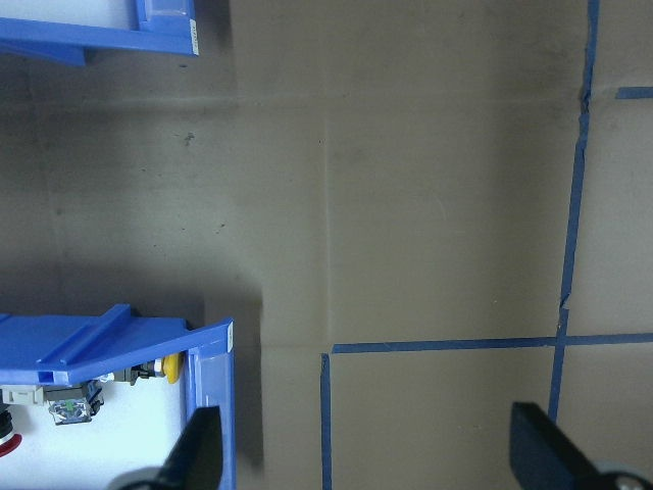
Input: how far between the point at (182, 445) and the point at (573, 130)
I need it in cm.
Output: About 43.4 centimetres
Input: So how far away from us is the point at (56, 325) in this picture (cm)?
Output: About 42.7 centimetres
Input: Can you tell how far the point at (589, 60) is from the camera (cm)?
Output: About 41.7 centimetres
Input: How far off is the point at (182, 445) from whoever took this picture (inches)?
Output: About 4.7 inches
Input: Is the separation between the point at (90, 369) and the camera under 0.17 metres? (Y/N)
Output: N
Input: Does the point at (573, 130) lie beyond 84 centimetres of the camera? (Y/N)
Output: N
